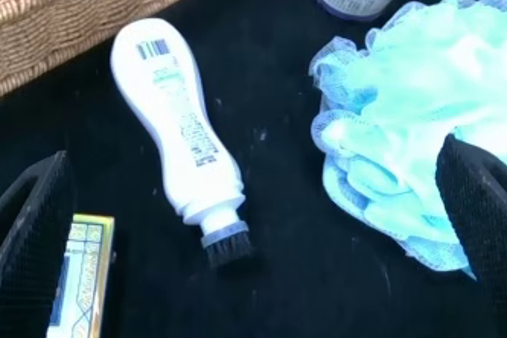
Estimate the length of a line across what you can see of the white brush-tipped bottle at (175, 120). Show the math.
Real size ≈ 14.6 cm
Edges: (136, 23), (231, 259)
Size in the image = sqrt((231 - 136)^2 + (259 - 23)^2) = 254 px
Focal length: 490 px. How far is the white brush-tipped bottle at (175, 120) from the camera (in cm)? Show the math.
Distance = focal length * real size / size in the image = 490 * 14.6 / 254 = 28.2 cm
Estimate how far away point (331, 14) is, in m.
0.357
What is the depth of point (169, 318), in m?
0.266
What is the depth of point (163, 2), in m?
0.329
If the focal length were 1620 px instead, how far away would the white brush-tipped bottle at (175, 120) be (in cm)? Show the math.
Distance = focal length * real size / size in the image = 1620 * 14.6 / 254 = 93.1 cm
